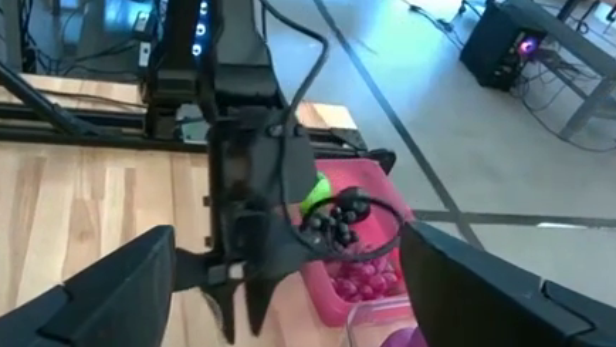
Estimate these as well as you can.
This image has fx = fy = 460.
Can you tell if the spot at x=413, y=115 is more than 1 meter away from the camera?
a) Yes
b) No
a
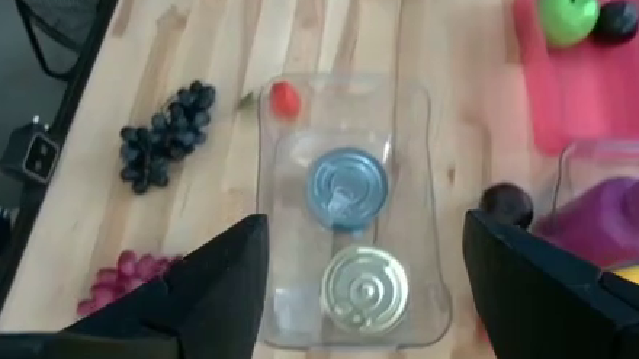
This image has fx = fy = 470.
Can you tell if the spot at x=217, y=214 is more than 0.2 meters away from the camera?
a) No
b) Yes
b
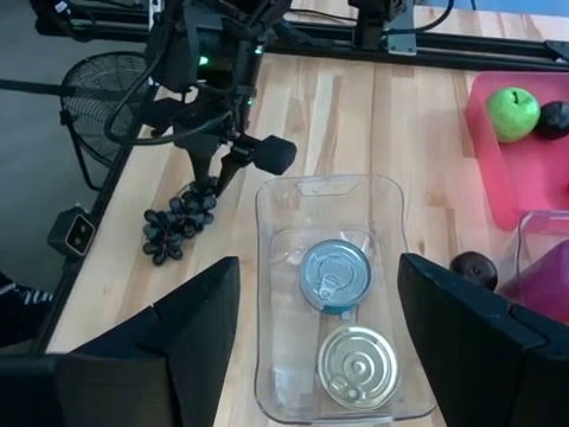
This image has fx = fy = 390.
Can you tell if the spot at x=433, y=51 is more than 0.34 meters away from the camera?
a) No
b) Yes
b
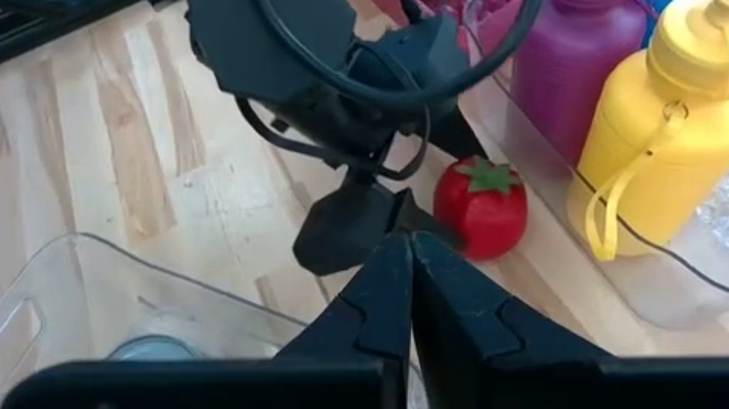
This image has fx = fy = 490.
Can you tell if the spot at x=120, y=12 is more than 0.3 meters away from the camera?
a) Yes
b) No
a
